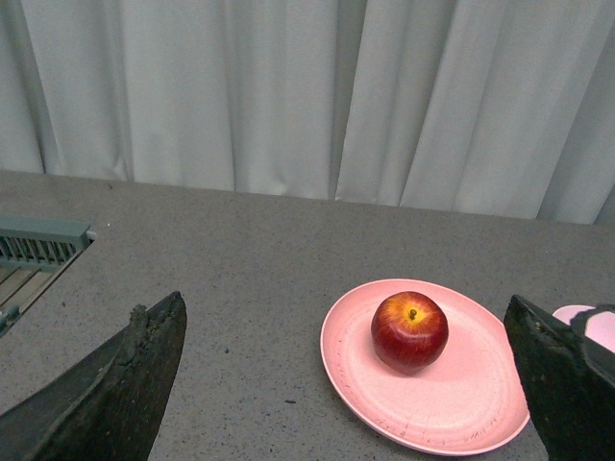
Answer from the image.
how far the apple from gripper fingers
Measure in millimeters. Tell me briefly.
307 mm from the fingertips.

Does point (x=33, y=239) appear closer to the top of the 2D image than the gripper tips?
Yes.

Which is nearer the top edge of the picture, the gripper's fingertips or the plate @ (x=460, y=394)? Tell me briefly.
The gripper's fingertips are closer to the top edge than the plate @ (x=460, y=394).

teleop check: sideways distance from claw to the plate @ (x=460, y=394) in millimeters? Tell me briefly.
Probably 152 mm right.

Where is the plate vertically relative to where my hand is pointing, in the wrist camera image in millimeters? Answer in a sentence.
Move 278 mm down.

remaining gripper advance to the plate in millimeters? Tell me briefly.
Around 185 mm forward.

